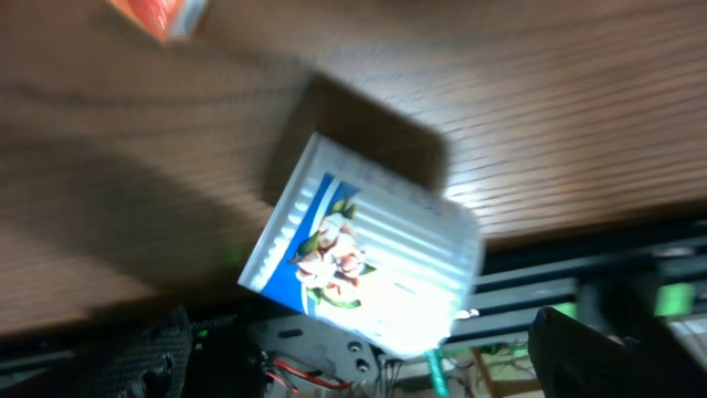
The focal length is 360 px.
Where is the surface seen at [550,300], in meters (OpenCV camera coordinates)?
(0.116, 0.060, 0.213)

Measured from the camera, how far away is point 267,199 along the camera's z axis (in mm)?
206

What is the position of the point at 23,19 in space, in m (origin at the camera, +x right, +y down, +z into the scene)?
(-0.151, -0.082, 0.162)

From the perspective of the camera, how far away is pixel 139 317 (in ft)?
0.846

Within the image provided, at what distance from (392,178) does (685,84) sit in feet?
0.486

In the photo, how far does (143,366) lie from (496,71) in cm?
17.4

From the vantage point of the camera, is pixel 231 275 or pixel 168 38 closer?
pixel 168 38

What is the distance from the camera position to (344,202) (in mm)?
137

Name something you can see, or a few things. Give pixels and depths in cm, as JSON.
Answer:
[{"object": "blue-white box", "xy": [365, 265], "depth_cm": 13.8}]

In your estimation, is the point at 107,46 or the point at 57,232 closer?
the point at 107,46

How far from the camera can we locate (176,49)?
0.547 ft

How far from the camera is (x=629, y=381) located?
0.061 m

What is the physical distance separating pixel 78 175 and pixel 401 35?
191 millimetres

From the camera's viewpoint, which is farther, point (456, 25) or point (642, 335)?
point (642, 335)

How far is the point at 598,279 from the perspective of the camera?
20.3cm

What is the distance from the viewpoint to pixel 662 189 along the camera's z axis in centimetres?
19.6

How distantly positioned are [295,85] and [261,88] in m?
0.017

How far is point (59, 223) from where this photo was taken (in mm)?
218
